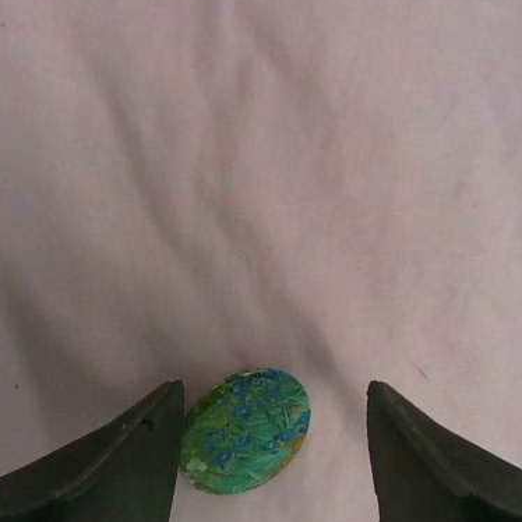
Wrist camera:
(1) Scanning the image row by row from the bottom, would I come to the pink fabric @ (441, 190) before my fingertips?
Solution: no
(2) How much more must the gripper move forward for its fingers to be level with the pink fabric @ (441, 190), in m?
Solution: 0.061 meters
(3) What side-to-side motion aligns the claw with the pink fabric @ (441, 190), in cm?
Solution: 5.2 centimeters to the right
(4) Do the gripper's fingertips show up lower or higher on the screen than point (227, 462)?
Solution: higher
